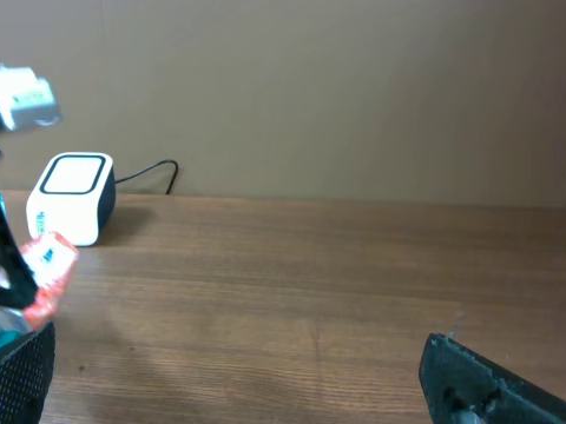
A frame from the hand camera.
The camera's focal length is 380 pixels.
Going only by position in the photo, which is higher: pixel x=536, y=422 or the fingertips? The fingertips.
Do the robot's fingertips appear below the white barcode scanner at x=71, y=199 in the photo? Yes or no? Yes.
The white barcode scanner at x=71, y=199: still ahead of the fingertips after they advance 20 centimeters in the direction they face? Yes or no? Yes.
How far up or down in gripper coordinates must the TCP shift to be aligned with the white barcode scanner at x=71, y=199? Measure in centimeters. down 11.2
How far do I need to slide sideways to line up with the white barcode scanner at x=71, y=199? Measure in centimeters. left 20.7
